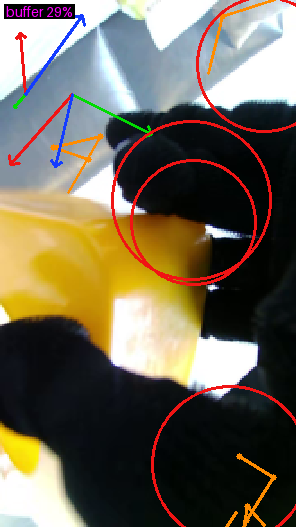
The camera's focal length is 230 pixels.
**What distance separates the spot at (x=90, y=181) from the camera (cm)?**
approx. 47.3 cm

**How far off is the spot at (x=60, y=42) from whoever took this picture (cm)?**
approx. 33.8 cm

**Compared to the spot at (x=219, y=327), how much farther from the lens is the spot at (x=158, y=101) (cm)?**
approx. 34.4 cm

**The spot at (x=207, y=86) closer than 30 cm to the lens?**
nope

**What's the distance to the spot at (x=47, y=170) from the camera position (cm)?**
approx. 43.5 cm

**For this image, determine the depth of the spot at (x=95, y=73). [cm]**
approx. 40.5 cm

